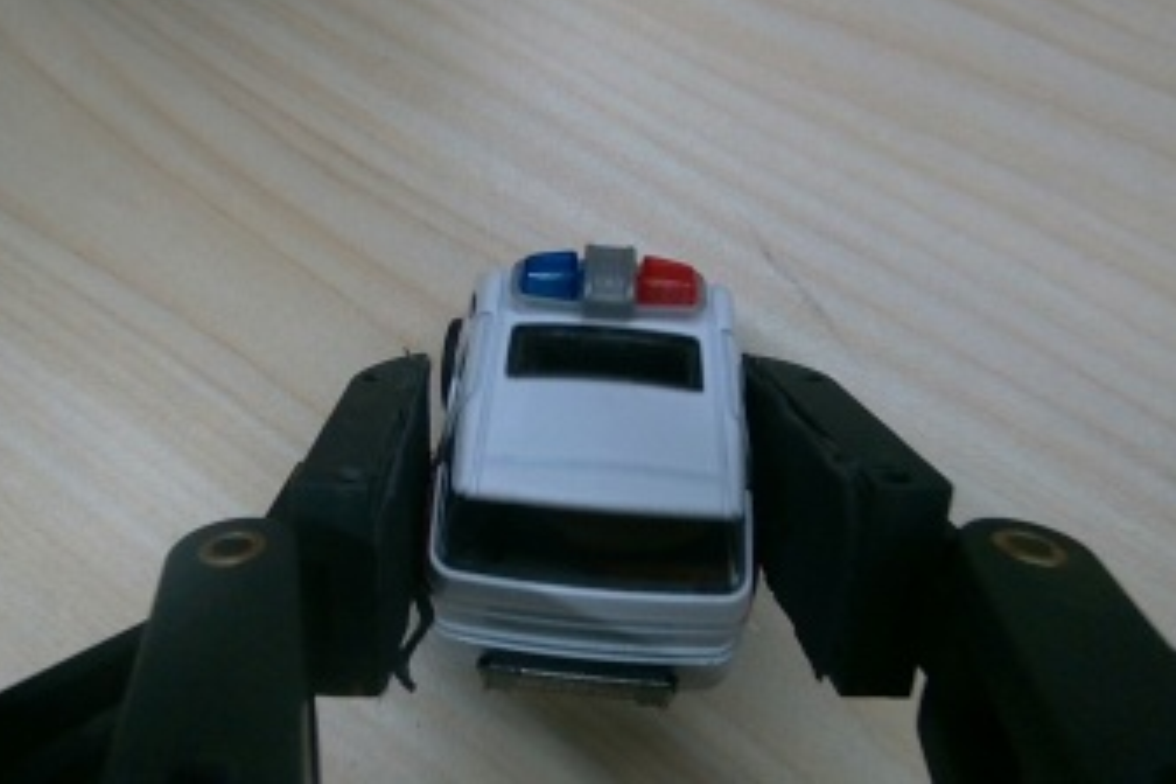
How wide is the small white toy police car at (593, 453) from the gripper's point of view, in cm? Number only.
3
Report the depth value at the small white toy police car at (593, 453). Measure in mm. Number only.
84
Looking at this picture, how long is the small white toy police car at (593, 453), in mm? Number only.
51
